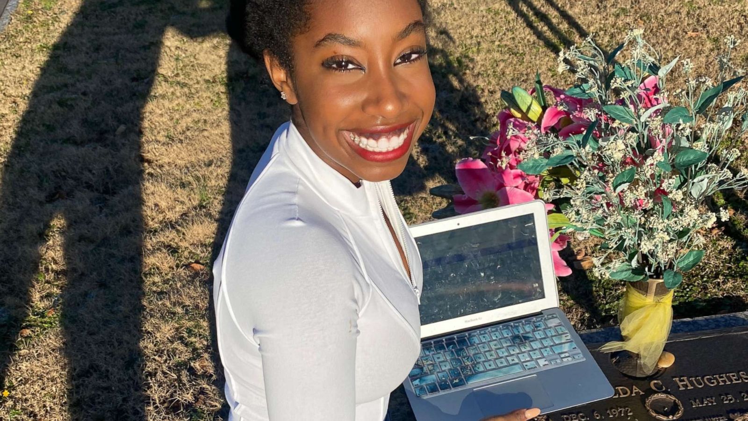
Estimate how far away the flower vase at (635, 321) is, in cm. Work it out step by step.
Endpoints: (671, 289), (635, 376)
Real span ~ 35.1 cm
Span in pixels = sqrt((671 - 635)**2 + (376 - 289)**2) = 94 px
Focal length ~ 630 px
Distance = focal length * real span / span in pixels = 630 * 35.1 / 94 = 235.2 cm
